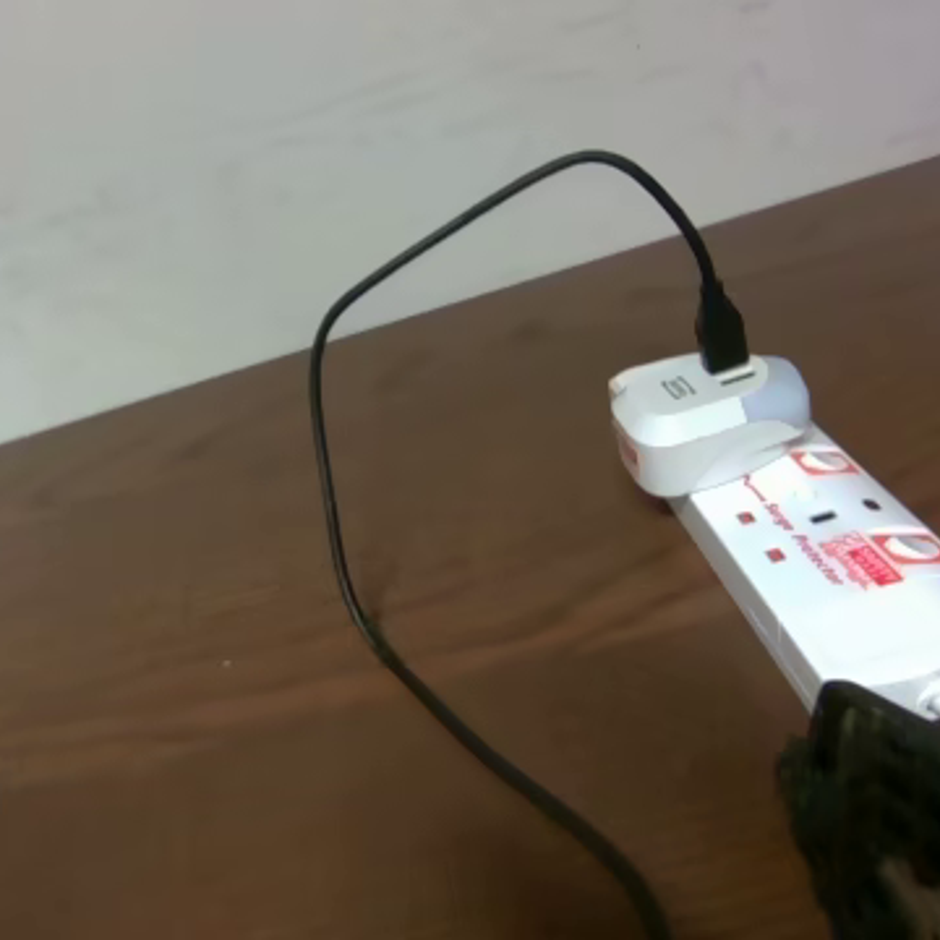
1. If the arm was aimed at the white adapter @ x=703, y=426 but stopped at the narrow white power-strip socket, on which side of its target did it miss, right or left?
right
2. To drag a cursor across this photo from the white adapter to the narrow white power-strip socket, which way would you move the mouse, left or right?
right
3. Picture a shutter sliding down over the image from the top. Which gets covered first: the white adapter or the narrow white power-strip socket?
the white adapter
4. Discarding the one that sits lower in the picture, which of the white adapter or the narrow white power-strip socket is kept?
the white adapter
